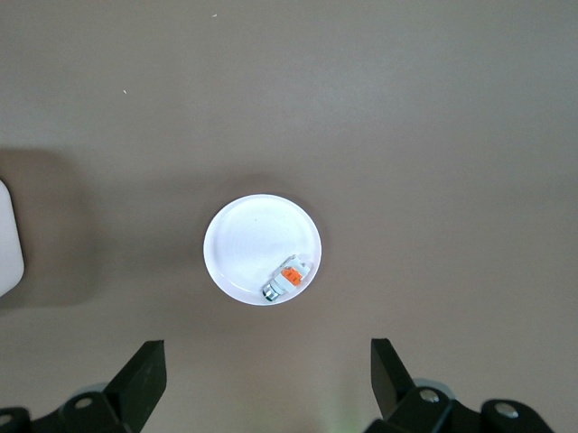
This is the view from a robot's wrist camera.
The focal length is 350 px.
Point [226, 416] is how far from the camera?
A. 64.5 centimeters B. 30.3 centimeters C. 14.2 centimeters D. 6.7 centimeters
A
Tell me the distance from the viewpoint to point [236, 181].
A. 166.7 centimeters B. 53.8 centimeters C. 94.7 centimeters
B
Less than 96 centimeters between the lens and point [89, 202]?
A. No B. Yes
B
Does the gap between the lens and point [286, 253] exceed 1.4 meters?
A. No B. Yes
A
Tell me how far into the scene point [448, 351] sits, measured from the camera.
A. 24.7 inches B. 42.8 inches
A
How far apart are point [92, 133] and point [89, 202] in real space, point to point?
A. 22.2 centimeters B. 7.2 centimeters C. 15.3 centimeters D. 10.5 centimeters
D
